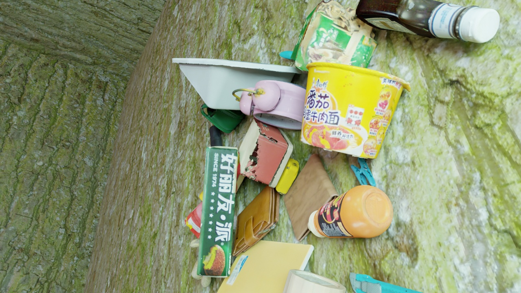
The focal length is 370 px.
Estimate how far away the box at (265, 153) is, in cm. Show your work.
Edges: (276, 127), (251, 179)
Physical size parallel to the image plane ~ 10.8 cm
Size in pixels = sqrt((276 - 251)**2 + (179 - 127)**2) = 58 px
Depth = focal length * physical size / size in pixels = 370 * 10.8 / 58 = 68.9 cm
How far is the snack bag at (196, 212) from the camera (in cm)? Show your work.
Edges: (240, 163), (188, 227)
Physical size parallel to the image plane ~ 19.4 cm
Size in pixels = sqrt((240 - 188)**2 + (227 - 163)**2) = 82 px
Depth = focal length * physical size / size in pixels = 370 * 19.4 / 82 = 87.5 cm
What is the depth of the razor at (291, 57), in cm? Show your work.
Edges: (280, 52), (307, 70)
Physical size parallel to the image plane ~ 6.7 cm
Size in pixels = sqrt((307 - 280)**2 + (70 - 52)**2) = 32 px
Depth = focal length * physical size / size in pixels = 370 * 6.7 / 32 = 77.5 cm
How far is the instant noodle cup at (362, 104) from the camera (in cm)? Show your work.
Edges: (307, 65), (410, 90)
Physical size parallel to the image plane ~ 14.6 cm
Size in pixels = sqrt((410 - 307)**2 + (90 - 65)**2) = 106 px
Depth = focal length * physical size / size in pixels = 370 * 14.6 / 106 = 51.0 cm
